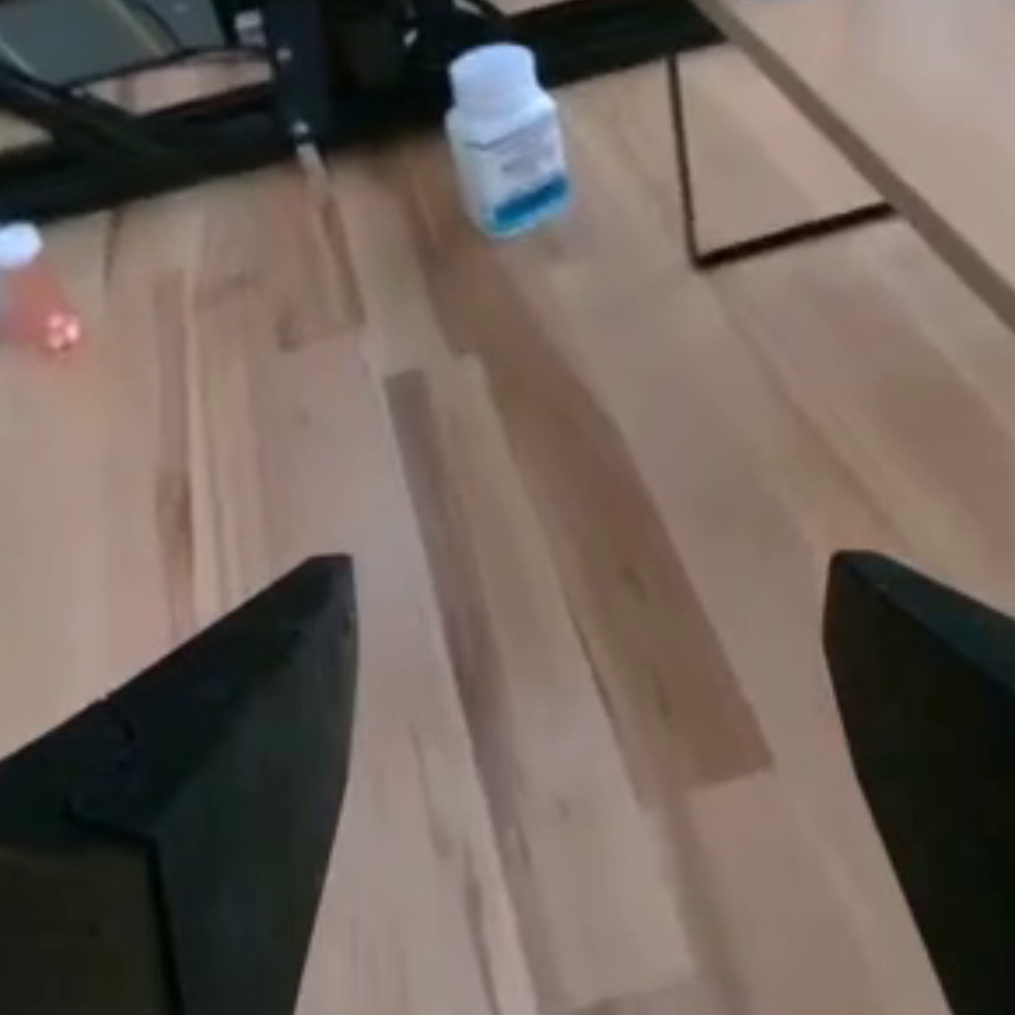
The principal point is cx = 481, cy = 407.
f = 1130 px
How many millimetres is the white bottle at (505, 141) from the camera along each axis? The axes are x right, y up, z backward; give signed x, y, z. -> (3, 123, -530)
